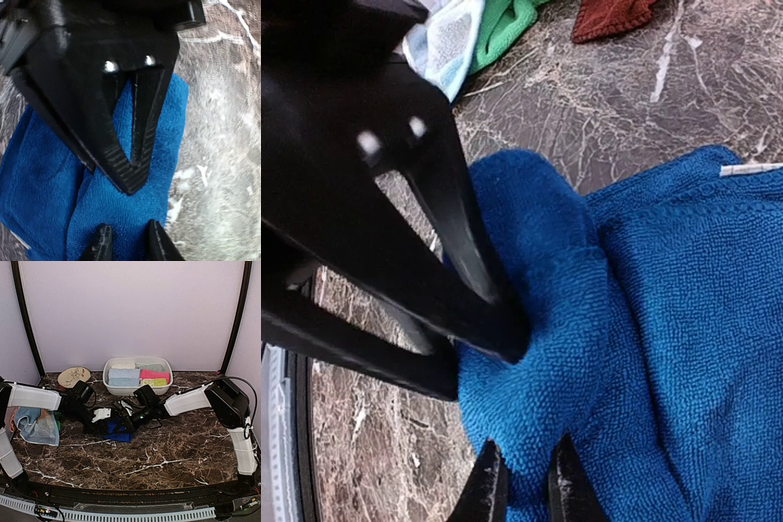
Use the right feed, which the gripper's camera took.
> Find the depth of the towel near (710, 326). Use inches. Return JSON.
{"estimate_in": 4}
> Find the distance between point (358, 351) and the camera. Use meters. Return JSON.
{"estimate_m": 0.08}
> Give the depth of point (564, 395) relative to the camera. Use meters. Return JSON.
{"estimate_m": 0.08}
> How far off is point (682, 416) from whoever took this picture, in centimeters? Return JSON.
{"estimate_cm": 9}
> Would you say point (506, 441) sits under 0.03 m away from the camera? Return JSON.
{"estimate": false}
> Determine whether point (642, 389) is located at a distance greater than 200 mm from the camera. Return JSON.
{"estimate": false}
